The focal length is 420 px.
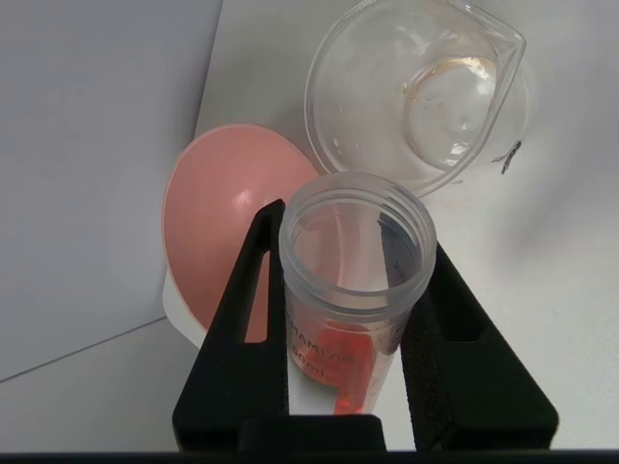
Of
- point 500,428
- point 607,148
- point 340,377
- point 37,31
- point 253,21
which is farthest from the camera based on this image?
point 253,21

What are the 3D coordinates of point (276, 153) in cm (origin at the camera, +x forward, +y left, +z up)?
(27.2, 2.2, 5.2)

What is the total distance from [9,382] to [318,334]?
35.7 centimetres

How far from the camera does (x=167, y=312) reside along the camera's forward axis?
43.8 centimetres

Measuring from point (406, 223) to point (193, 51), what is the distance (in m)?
0.29

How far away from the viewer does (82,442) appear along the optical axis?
1.436ft

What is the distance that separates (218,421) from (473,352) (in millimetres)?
45

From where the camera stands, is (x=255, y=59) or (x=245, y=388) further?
(x=255, y=59)

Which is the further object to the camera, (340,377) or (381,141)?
(381,141)

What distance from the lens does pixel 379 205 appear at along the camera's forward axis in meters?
0.11

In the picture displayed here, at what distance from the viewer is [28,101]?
0.829 ft

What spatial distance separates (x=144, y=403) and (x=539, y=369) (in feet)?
1.44

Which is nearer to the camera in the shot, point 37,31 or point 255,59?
point 37,31

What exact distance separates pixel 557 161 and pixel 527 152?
0.052 feet

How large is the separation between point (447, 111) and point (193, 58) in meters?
0.21

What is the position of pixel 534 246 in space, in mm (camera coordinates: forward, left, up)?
(241, -130, -8)

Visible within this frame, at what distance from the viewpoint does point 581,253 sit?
0.752 feet

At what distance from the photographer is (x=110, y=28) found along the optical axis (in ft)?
0.89

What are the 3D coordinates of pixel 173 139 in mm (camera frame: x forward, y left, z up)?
(356, 118, 80)

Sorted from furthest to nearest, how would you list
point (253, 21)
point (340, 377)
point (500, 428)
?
1. point (253, 21)
2. point (340, 377)
3. point (500, 428)

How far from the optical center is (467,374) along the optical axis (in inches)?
2.78

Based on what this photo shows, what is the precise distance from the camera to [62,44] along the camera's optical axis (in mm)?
254

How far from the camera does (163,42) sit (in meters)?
0.31
